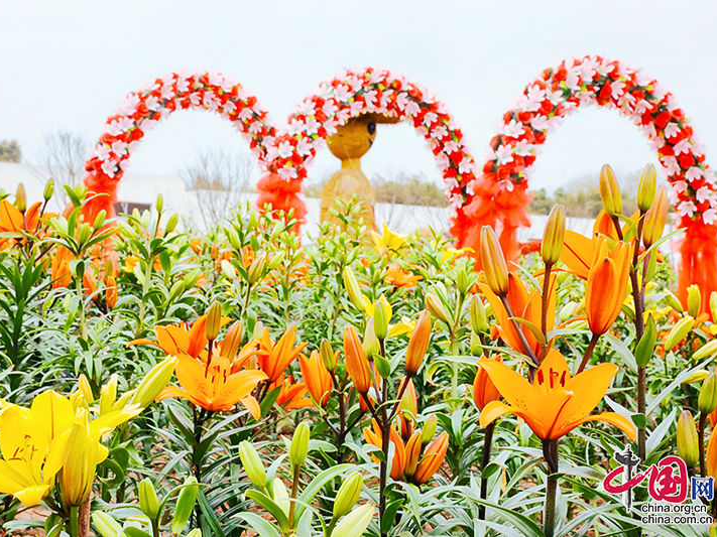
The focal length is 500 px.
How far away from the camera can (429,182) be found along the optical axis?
816 inches

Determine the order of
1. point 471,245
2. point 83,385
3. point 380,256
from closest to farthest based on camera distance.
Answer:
point 83,385, point 380,256, point 471,245

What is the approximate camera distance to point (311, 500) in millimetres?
505

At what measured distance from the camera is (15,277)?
1.06 meters

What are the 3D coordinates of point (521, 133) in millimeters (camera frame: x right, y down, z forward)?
(1343, -1113, 4196)

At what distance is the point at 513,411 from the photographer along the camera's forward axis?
458 millimetres

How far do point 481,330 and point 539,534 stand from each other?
298 millimetres

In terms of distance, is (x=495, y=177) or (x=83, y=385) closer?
(x=83, y=385)

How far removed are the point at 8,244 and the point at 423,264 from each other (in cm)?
151

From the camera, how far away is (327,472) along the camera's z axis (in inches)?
21.1

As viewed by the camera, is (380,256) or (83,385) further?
(380,256)

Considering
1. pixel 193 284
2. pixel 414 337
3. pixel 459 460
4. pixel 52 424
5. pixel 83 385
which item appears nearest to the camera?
pixel 52 424

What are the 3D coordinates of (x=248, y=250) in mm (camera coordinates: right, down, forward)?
(-494, -82, 2246)

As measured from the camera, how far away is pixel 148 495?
42cm

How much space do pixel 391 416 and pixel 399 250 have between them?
202 cm

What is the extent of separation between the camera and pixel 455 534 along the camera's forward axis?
0.68 metres

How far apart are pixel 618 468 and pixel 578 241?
0.25 meters

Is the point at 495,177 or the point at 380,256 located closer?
the point at 380,256

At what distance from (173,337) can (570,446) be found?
1.09m

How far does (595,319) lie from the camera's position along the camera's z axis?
1.64ft

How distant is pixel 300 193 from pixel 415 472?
17.0ft

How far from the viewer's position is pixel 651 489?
0.55 metres

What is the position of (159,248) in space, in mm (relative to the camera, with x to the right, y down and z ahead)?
(-466, -47, 1166)
